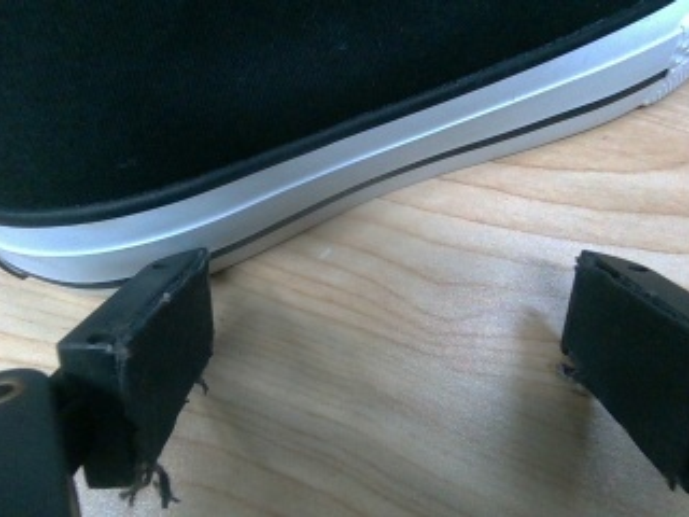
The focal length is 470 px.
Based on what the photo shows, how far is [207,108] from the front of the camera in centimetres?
7.7

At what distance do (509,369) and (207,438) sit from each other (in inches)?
2.53

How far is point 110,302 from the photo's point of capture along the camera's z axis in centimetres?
6.7

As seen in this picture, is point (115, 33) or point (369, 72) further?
point (369, 72)

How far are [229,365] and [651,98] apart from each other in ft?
0.427

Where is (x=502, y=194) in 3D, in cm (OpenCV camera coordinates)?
(4.1, -1.6, 12.0)

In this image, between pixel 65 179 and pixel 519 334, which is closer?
pixel 65 179

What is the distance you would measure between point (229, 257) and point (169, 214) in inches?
0.88

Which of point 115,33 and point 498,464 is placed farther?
point 498,464

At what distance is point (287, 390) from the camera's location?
0.320ft

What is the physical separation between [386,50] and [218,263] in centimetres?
5.7

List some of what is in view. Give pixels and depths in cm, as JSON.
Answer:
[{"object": "white rubber sole", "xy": [296, 184], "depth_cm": 9.5}]

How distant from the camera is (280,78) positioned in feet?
0.263

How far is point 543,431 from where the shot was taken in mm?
95

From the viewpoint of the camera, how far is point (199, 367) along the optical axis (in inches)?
3.19

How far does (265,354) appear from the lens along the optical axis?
10.1 cm

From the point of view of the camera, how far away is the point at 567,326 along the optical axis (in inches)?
3.47

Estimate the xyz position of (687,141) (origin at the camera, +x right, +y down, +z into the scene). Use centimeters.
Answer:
(9.5, -3.3, 12.9)
